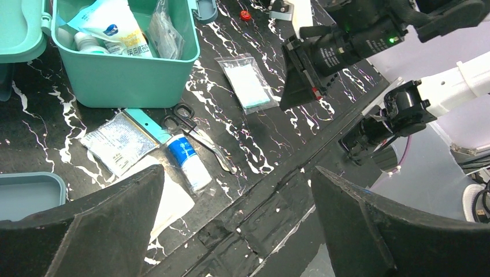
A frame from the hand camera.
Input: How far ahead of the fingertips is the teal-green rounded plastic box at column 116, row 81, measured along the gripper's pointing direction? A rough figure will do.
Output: 18 cm
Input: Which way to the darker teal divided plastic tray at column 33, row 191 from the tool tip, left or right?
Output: left
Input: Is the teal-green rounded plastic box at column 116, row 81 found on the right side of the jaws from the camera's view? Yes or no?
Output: no
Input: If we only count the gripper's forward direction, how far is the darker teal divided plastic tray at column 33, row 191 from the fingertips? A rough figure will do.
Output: 6 cm
